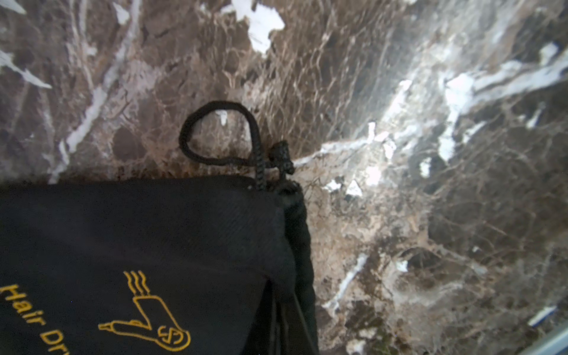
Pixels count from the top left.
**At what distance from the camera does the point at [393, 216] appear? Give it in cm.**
9.5 cm

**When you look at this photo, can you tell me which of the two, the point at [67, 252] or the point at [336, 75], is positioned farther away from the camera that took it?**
the point at [67, 252]

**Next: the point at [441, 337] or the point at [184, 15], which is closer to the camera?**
the point at [184, 15]

